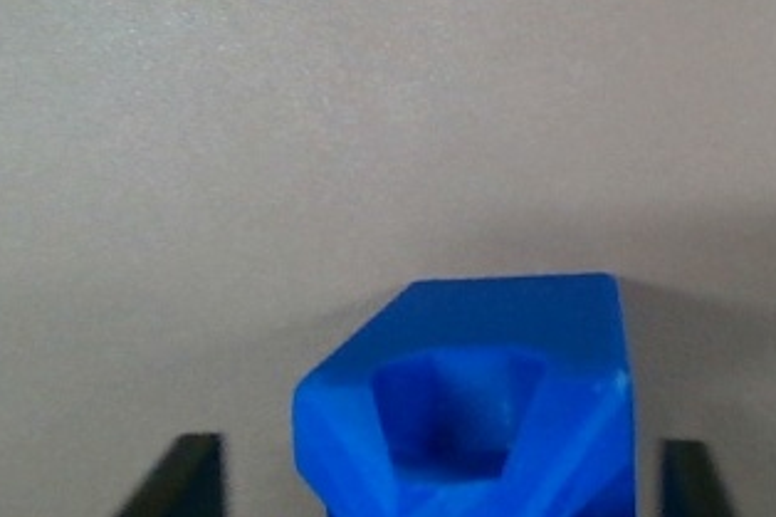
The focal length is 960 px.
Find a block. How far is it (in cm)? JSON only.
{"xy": [465, 426], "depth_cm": 12.9}
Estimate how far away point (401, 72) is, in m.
0.206
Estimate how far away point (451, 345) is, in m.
0.137
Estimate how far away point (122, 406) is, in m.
0.211
